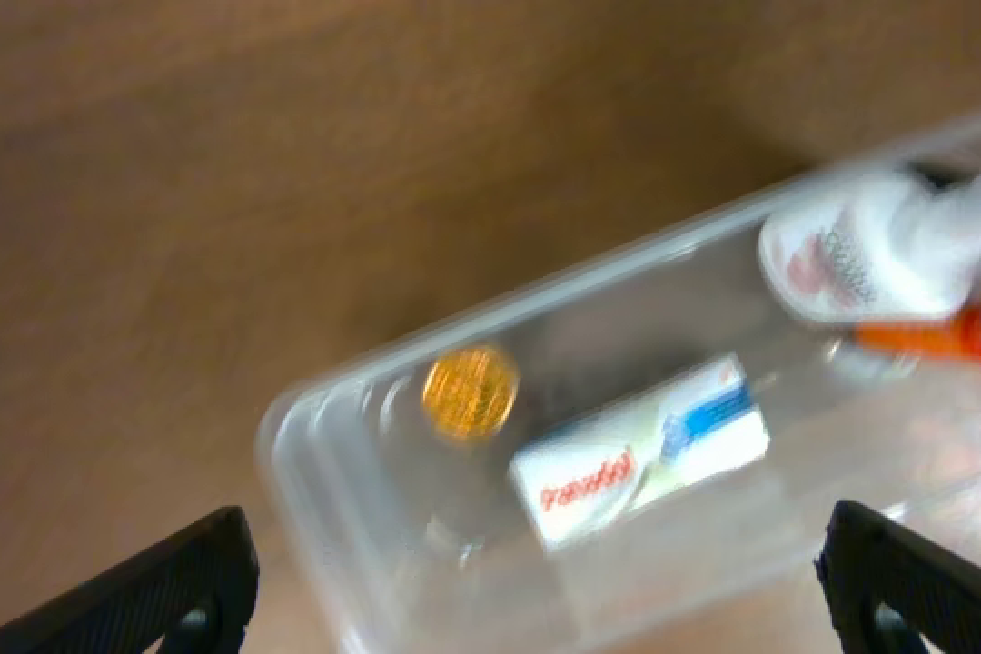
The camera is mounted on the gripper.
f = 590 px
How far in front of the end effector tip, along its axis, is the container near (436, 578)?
154 mm
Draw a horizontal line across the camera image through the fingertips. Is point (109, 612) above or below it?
below
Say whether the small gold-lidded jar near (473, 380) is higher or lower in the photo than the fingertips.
higher
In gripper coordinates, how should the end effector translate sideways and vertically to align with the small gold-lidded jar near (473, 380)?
31 mm to the left / 63 mm down
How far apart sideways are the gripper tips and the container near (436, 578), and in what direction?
58 mm to the left
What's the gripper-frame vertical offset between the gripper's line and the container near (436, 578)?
189 mm down
